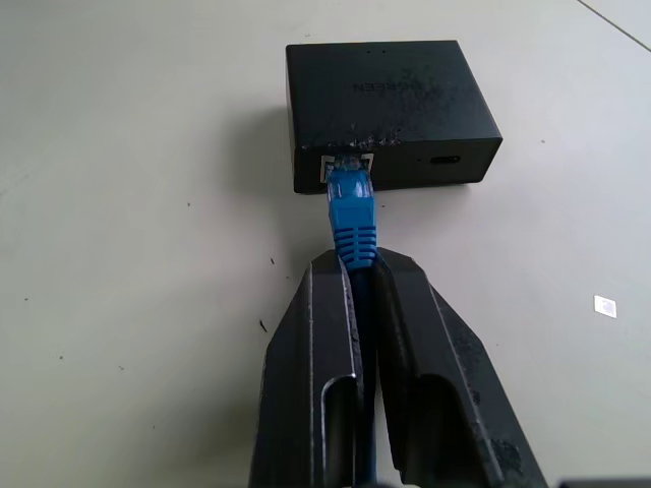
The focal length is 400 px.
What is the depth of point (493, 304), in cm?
10.4
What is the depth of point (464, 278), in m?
0.108
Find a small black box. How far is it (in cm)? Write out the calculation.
Position in the image: (403, 104)
Edges: (290, 119), (488, 110)
Size in the image = sqrt((488 - 290)**2 + (119 - 110)**2) = 198 px
Actual size ~ 5.5 cm
Depth = focal length * actual size / size in the image = 400 * 5.5 / 198 = 11.1 cm
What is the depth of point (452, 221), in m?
0.117
